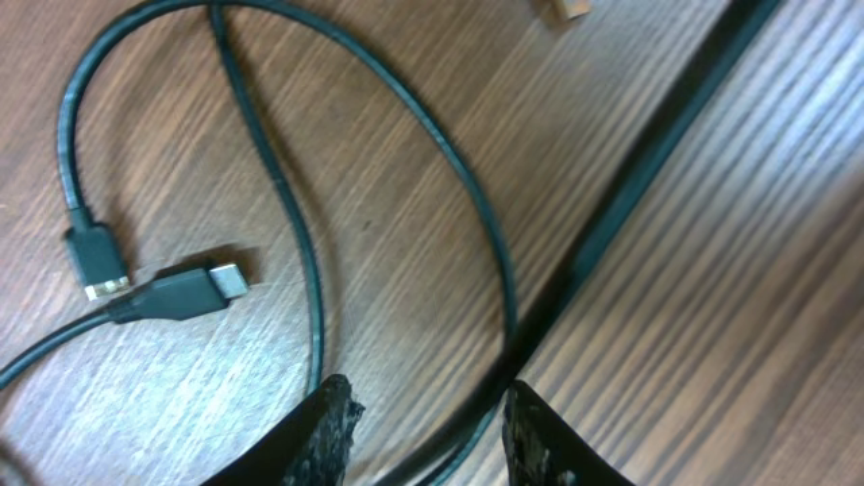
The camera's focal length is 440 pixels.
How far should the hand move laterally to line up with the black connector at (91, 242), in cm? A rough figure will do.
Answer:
Roughly 13 cm left.
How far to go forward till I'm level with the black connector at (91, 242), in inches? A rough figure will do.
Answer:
Something like 3 in.
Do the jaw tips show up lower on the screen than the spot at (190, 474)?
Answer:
No.
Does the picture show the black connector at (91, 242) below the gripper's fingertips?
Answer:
No.
